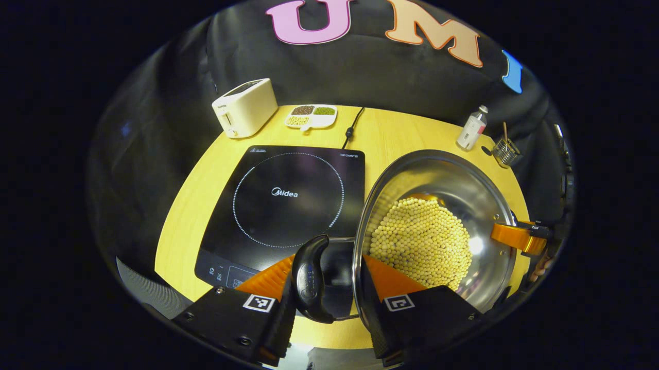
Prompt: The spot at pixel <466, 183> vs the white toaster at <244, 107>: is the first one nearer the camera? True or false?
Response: True

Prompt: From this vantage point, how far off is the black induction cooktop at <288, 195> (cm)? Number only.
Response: 26.4

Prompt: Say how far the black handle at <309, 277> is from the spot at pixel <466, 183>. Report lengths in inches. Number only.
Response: 10.0

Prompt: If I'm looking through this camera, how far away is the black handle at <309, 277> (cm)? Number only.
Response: 9.9

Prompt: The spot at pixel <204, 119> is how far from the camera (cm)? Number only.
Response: 51.2

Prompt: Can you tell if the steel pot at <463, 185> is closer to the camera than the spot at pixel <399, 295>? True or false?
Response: False

